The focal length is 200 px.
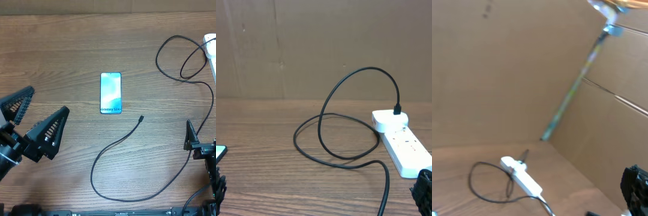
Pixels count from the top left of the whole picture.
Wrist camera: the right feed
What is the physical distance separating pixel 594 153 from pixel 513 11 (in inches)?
31.42

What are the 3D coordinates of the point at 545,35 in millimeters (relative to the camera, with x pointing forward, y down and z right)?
(796, -293, 19)

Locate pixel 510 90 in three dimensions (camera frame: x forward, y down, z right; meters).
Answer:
(0.828, -0.073, -0.129)

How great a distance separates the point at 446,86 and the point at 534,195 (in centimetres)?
50.4

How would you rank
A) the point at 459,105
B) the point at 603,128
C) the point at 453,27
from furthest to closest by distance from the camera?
1. the point at 603,128
2. the point at 459,105
3. the point at 453,27

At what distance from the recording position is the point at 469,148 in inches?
32.05

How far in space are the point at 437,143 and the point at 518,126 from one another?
400 mm

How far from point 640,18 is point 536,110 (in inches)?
26.53

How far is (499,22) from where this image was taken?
0.64m

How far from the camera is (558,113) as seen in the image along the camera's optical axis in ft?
3.92

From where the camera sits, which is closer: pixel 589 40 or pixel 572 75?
pixel 589 40

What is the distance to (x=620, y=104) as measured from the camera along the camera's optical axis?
100.8cm

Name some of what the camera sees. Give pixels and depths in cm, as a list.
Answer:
- slanted metal rod (573, 90): 118.1 cm

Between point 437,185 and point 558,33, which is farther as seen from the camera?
point 558,33

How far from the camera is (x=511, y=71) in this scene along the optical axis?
77.9 cm

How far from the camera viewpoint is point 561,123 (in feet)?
4.00

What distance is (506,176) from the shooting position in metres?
0.77

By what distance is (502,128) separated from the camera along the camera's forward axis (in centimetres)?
92.7
